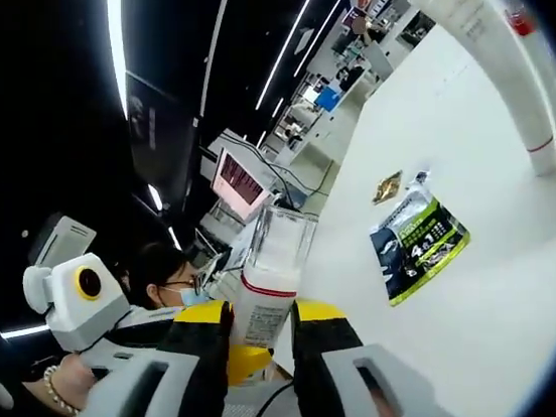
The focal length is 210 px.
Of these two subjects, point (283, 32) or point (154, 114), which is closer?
point (154, 114)

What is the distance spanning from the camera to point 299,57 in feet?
16.23

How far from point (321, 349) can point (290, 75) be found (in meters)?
6.32

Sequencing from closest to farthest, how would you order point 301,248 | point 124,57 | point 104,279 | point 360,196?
point 301,248, point 104,279, point 360,196, point 124,57

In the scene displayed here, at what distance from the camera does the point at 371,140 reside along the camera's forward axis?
0.61 m

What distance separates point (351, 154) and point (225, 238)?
5.18 m

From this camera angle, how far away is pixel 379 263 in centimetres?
27.2

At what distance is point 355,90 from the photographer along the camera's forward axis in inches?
94.75

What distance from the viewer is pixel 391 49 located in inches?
56.47

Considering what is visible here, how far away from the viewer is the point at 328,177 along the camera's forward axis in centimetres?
366.1

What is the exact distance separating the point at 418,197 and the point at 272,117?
585.6 cm

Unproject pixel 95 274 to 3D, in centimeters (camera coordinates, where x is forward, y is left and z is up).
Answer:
(11.5, 14.2, -5.3)

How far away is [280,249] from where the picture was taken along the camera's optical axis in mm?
96

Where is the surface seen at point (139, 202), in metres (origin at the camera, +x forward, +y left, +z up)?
(1.316, 1.002, 0.041)

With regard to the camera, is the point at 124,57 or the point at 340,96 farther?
the point at 340,96

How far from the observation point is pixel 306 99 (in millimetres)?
5507

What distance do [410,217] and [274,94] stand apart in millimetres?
6094

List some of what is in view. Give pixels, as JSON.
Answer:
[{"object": "tall white tube", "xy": [489, 51]}, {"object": "table", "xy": [504, 238]}]
